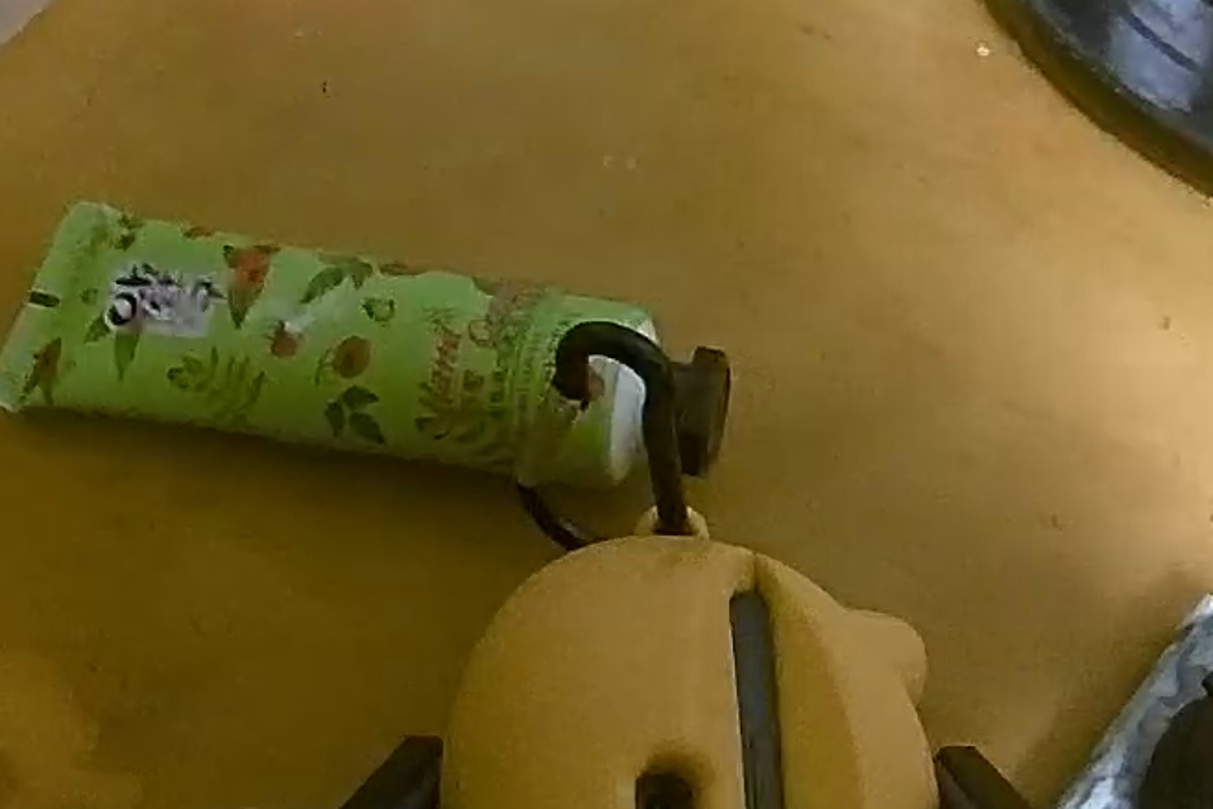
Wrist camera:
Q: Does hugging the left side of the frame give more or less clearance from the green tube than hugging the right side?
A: Less
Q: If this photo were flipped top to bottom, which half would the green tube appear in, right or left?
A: Left
